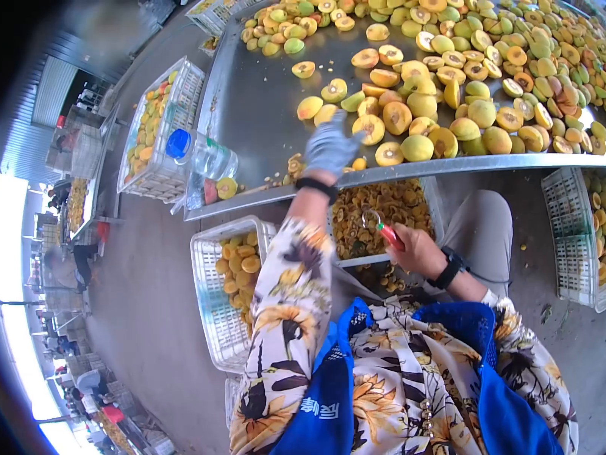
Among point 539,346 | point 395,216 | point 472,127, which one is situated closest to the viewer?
point 539,346

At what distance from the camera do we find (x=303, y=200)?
1.069 feet

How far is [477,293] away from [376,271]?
53.0 centimetres

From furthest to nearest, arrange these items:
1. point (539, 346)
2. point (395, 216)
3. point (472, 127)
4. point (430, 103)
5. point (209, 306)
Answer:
1. point (209, 306)
2. point (395, 216)
3. point (430, 103)
4. point (472, 127)
5. point (539, 346)

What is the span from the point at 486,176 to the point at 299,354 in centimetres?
86.9

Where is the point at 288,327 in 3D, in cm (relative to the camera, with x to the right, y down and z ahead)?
(-2.0, 11.9, 26.0)

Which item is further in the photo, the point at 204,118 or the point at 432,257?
the point at 204,118

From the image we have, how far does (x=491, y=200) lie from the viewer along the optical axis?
13.86 inches

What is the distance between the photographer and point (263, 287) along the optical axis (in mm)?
305

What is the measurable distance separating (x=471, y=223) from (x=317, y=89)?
548 mm

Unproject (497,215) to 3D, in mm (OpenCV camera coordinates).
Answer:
(379, -28, 339)

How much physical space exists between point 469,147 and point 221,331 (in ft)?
3.27

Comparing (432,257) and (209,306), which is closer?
(432,257)

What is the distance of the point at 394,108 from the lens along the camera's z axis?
15.82 inches

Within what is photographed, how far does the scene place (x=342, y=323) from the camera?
11.11 inches

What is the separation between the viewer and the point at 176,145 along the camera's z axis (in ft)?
1.40

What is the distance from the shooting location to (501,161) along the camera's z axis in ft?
0.98

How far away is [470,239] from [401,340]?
0.819 feet

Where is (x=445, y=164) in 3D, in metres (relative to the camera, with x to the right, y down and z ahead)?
(0.253, -0.119, 0.353)

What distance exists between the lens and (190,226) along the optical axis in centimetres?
121.5

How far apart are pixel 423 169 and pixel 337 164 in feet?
0.55

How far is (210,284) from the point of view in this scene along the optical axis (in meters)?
0.86

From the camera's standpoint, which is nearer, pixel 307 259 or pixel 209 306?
pixel 307 259
